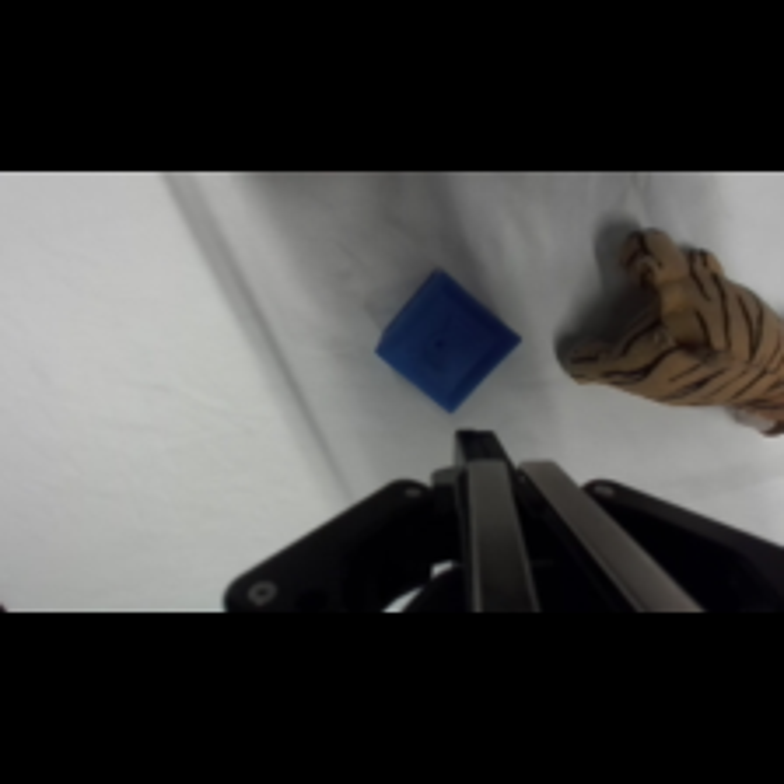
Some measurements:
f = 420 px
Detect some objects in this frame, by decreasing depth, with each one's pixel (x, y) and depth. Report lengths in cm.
blue cube: [442, 341]; 22.4 cm
tiger plush toy: [705, 337]; 19.1 cm

